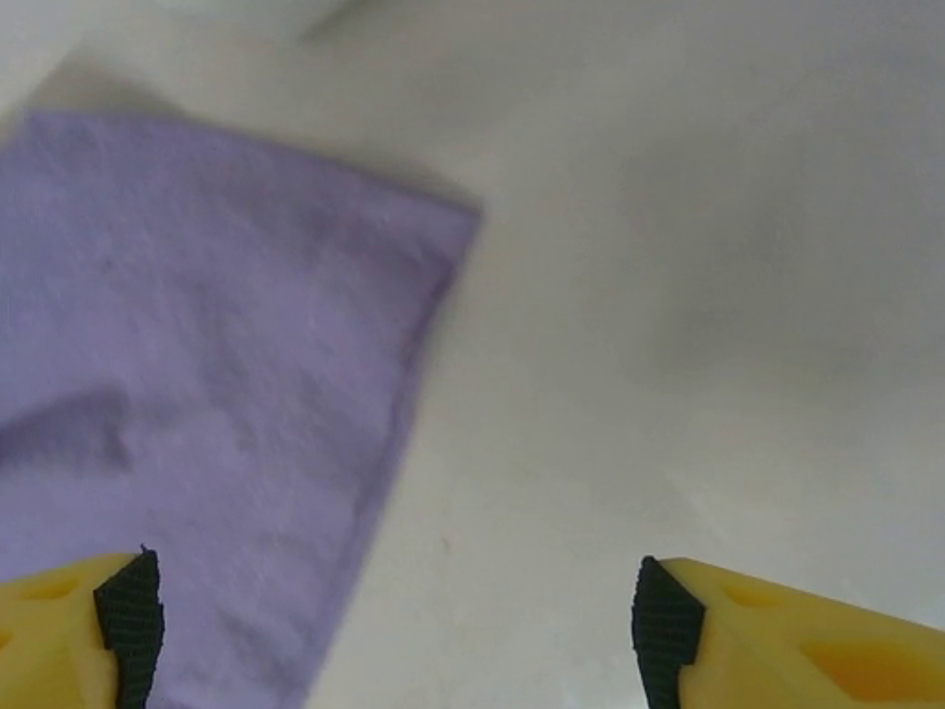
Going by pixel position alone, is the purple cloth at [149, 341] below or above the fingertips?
The purple cloth at [149, 341] appears above the fingertips in the photo.

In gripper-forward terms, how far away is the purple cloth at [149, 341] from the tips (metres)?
Something like 0.072 m.

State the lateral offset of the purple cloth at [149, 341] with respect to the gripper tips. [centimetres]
It's 5.5 cm left.

